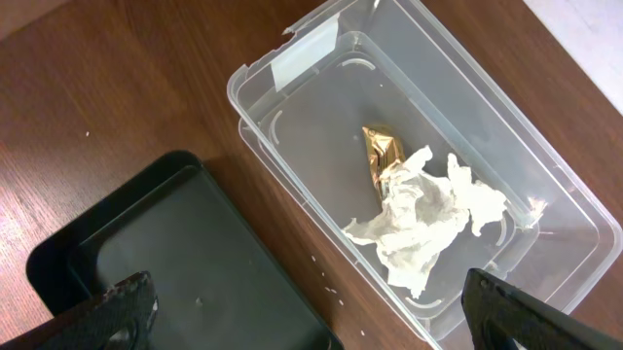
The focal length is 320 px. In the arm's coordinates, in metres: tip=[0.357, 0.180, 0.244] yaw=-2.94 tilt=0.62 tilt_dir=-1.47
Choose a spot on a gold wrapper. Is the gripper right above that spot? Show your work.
Gold wrapper: at (384, 145)
Spot straight below the gripper: (295, 242)
Error right in the picture ≈ 0.091 m
Error up in the picture ≈ 0.102 m
Picture right, in the arm's axes = (cos(yaw), sin(yaw)) = (cos(-2.94), sin(-2.94)) = (-0.980, -0.200)
Picture up, in the arm's axes = (-sin(yaw), cos(yaw)) = (0.200, -0.980)
Move = error right * picture right + error up * picture up = 0.091 * (-0.980, -0.200) + 0.102 * (0.200, -0.980) = (-0.069, -0.118) m
Target = tip + move = (0.357, 0.180) + (-0.069, -0.118) = (0.288, 0.062) m
Distance to move = sqrt((-0.069)^2 + (-0.118)^2) = 0.137 m
Lined up (within 0.02 m)? 0.137 >= 0.02, so no
